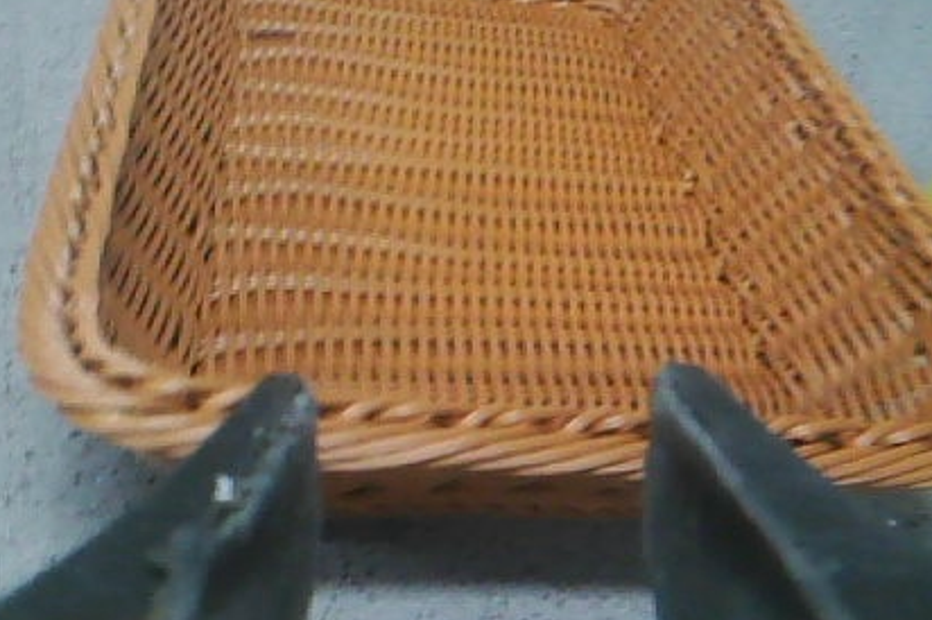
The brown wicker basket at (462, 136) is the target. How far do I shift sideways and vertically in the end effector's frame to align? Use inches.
Left by 0.1 in, down by 2.3 in
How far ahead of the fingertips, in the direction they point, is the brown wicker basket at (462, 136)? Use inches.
About 11.8 in
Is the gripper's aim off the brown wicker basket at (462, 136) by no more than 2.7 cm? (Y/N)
N
